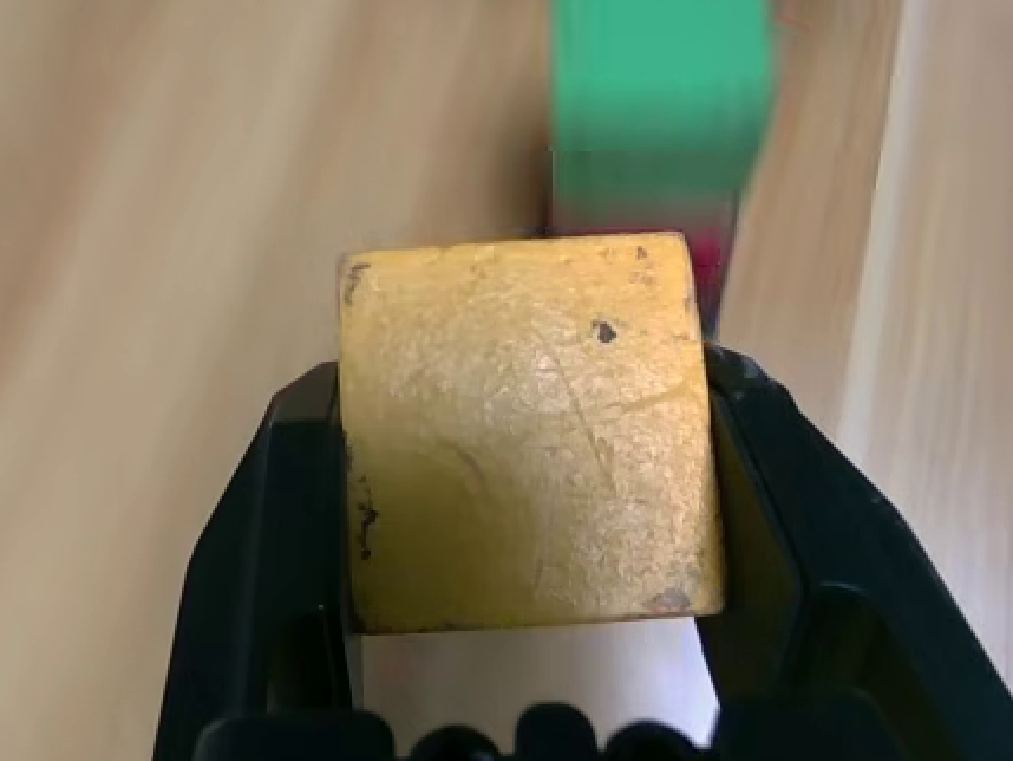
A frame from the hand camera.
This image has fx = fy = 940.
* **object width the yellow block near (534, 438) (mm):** 39
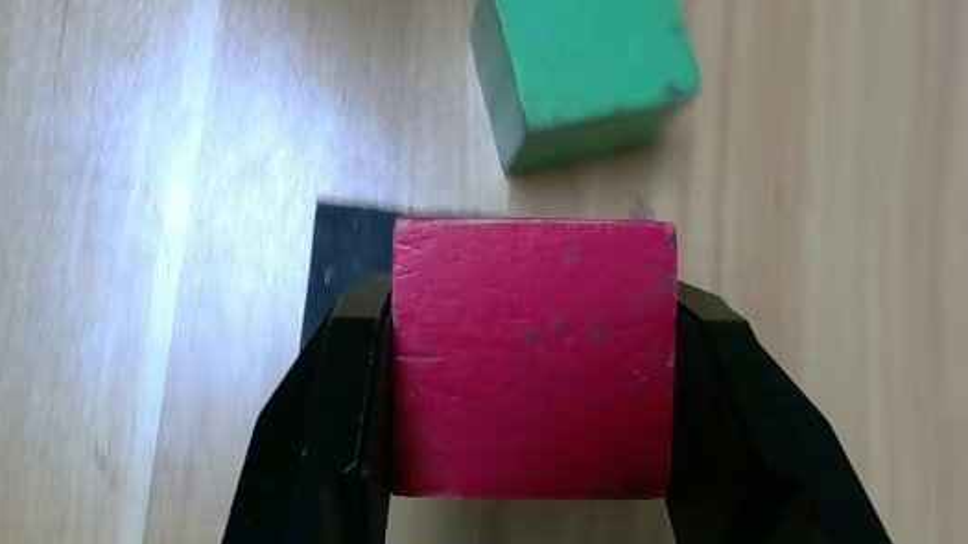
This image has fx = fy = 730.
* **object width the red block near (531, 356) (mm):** 40
